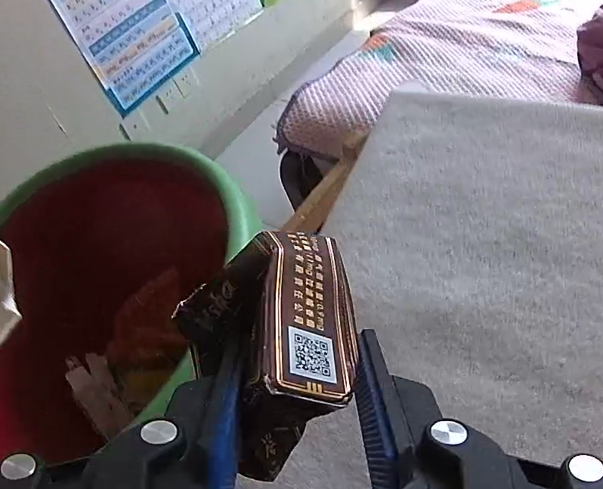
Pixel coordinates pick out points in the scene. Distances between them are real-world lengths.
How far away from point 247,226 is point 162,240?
154 millimetres

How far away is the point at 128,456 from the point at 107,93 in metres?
1.516

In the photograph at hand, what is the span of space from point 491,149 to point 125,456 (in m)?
0.275

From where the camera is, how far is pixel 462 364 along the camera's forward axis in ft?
0.650

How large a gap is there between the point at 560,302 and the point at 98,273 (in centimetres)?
33.6

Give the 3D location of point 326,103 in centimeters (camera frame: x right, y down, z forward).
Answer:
(5.1, -28.1, 89.5)

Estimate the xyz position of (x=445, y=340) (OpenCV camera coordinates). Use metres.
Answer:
(0.068, 0.045, 0.208)

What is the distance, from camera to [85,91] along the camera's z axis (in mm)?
1298

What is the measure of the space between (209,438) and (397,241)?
19.5 centimetres

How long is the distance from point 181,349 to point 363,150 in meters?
0.238

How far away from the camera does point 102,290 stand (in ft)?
1.219

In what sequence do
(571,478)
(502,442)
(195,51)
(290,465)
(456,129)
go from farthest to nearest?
(195,51), (456,129), (290,465), (502,442), (571,478)

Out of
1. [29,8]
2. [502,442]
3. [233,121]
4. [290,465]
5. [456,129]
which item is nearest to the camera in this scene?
[502,442]

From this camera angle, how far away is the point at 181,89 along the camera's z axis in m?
1.584

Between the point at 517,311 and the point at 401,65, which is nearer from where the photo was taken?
the point at 517,311

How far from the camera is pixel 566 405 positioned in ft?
0.554

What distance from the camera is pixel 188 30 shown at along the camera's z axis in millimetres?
1509

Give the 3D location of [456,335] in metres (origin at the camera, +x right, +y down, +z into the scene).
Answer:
(0.073, 0.043, 0.208)

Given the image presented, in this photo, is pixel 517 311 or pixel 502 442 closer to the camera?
pixel 502 442

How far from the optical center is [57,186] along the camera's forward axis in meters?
0.308

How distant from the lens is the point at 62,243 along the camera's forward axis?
33.2cm

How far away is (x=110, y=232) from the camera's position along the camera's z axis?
1.133ft

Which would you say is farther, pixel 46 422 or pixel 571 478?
pixel 46 422
